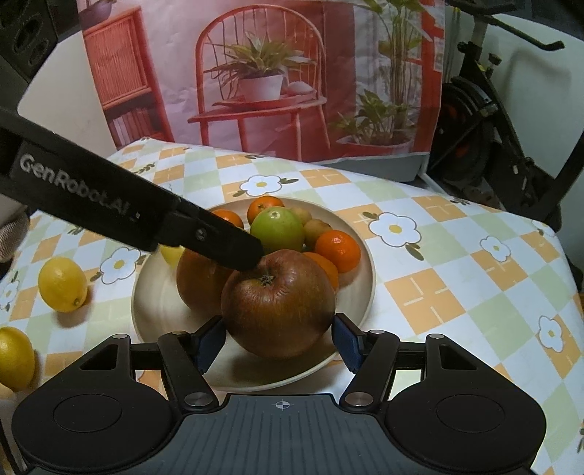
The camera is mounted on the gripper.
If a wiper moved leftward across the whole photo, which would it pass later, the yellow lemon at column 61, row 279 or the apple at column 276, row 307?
the yellow lemon
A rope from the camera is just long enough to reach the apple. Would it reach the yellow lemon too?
no
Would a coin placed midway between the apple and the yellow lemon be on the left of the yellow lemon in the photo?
no
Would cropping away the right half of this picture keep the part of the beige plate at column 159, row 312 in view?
yes
